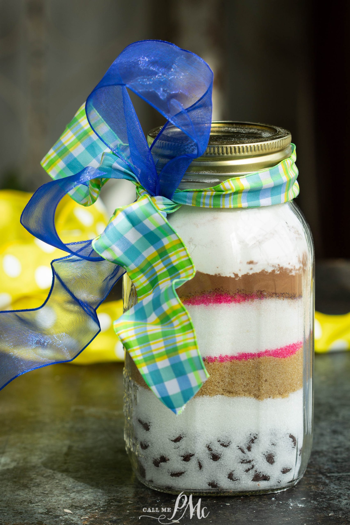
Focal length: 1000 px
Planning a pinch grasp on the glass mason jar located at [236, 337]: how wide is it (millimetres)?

93 mm

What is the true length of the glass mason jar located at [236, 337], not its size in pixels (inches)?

7.1 in

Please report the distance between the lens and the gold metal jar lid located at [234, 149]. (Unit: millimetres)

467 mm

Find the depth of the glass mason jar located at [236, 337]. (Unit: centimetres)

48.0 cm

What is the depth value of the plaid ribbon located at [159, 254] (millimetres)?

460 mm

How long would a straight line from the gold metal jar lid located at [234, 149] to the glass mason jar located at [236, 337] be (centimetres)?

9.0 cm

